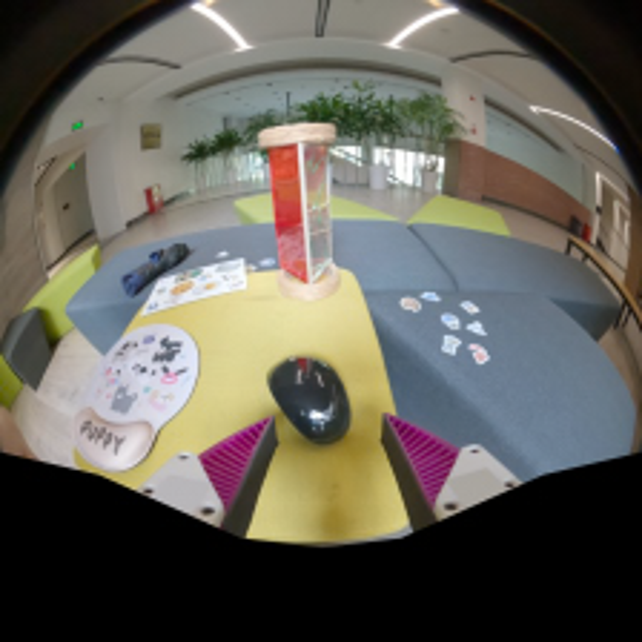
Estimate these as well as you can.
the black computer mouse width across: 5.3 cm
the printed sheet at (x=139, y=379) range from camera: 24.9 cm
